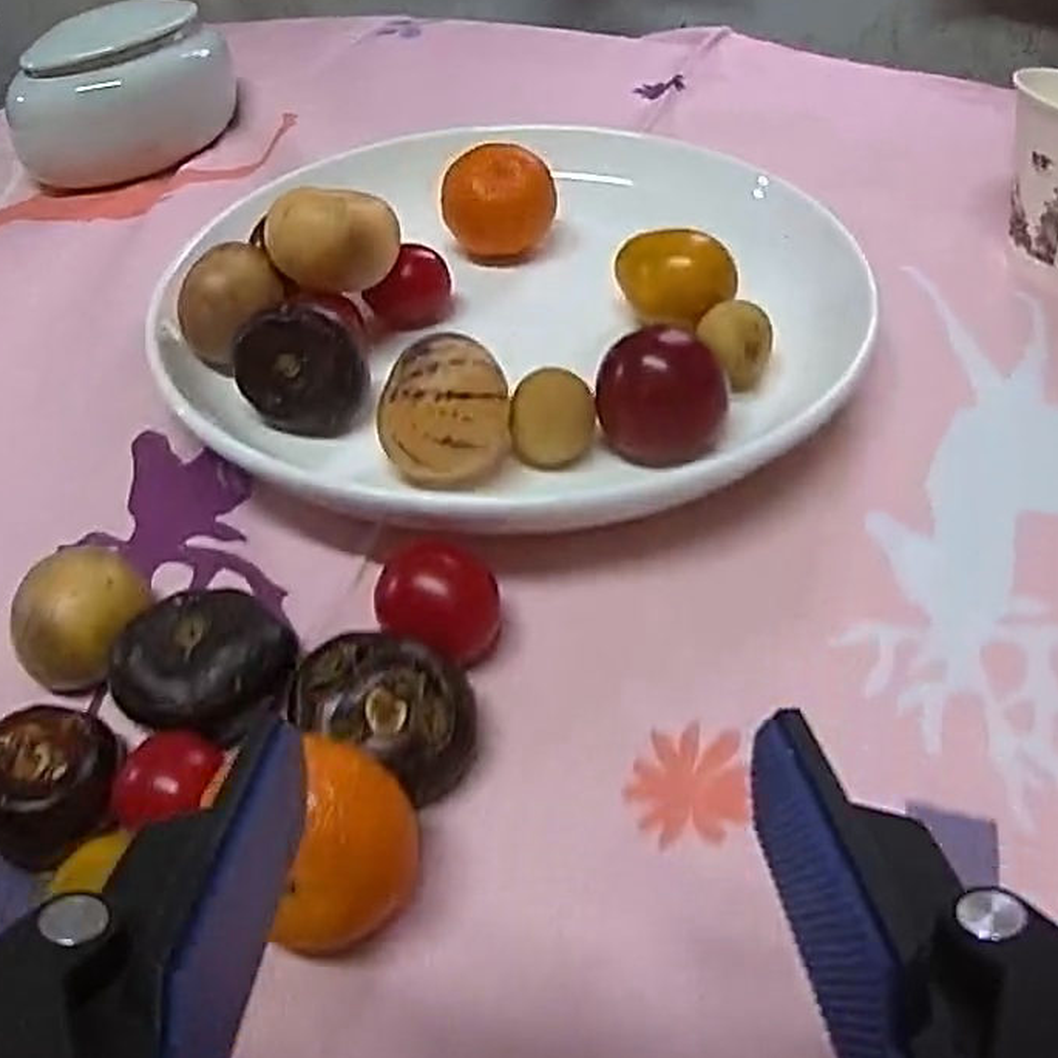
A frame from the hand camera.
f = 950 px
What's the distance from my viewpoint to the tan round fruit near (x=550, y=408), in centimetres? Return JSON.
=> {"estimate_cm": 27.2}
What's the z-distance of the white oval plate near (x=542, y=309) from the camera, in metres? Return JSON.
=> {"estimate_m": 0.351}
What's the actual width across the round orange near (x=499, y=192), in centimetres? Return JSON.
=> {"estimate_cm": 4.5}
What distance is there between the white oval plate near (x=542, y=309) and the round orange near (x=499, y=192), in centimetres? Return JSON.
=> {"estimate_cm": 4.9}
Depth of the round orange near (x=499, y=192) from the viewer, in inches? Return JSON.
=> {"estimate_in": 13.7}
